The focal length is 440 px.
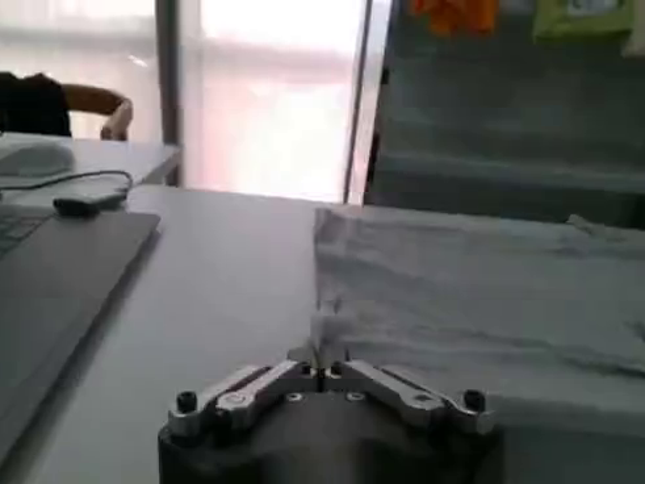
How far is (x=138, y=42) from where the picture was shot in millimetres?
1536

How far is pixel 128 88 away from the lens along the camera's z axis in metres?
1.605

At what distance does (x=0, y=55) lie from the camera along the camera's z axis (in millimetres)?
1561

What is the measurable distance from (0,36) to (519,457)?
2.045m

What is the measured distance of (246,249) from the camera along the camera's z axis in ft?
1.368

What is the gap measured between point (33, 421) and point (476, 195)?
1.435 m

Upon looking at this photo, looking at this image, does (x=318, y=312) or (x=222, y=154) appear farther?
(x=222, y=154)

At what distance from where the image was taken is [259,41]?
59.31 inches

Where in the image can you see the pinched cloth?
(323,329)

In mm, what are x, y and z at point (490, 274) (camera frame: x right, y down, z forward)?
(154, 30, 410)

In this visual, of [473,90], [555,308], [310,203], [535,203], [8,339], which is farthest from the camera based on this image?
[535,203]

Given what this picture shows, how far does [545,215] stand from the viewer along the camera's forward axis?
4.912 feet

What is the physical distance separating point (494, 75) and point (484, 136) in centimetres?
19.0

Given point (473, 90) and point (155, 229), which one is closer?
point (155, 229)

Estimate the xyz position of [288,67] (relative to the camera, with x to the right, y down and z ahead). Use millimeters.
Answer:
(-124, -615, 1533)

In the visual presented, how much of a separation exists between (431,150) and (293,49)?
2.248 ft

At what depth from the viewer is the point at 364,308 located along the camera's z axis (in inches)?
12.98

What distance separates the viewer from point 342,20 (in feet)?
4.791
